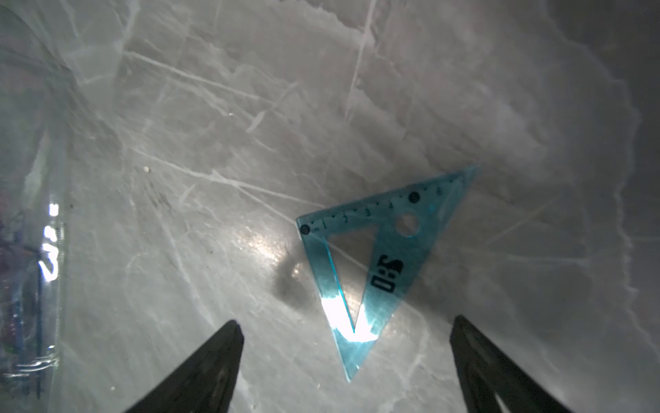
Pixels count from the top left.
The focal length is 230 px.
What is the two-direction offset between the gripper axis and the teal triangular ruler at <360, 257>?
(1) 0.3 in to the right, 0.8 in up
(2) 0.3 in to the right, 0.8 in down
1
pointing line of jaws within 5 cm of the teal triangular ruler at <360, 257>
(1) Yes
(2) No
1
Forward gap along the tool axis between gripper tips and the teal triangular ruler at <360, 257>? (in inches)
0.8 in.
